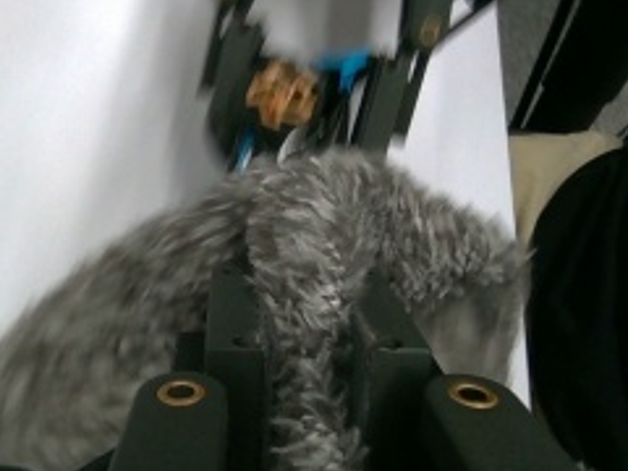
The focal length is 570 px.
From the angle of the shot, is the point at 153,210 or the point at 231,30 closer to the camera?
the point at 231,30

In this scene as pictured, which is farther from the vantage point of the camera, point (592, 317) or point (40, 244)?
point (592, 317)

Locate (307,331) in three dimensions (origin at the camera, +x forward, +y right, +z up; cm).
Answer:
(8.8, -0.1, -1.5)

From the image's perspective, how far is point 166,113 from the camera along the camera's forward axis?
21.3 cm

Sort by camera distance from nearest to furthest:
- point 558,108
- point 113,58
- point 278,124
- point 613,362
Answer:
point 278,124 → point 113,58 → point 613,362 → point 558,108

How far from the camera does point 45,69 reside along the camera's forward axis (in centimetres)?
21.2

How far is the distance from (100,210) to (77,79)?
0.058 metres

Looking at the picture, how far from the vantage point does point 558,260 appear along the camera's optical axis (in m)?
0.325

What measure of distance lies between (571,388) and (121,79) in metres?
0.243

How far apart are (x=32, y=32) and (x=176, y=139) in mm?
77

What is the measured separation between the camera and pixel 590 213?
0.334 metres

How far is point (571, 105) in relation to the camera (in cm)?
50.8

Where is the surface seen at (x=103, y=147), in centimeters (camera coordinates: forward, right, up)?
(20.2, -7.7, 3.2)

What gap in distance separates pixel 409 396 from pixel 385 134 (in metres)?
0.088

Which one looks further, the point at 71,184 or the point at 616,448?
the point at 616,448

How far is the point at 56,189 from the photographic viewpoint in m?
0.192

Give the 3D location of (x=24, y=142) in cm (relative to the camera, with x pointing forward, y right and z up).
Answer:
(19.8, -10.6, 3.4)

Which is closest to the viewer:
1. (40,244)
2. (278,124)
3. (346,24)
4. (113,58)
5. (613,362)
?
(278,124)

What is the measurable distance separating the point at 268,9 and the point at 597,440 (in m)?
0.240

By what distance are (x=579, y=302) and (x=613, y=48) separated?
249 mm

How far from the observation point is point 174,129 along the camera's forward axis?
21.1cm

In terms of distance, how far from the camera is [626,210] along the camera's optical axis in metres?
0.324

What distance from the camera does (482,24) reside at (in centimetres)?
25.8
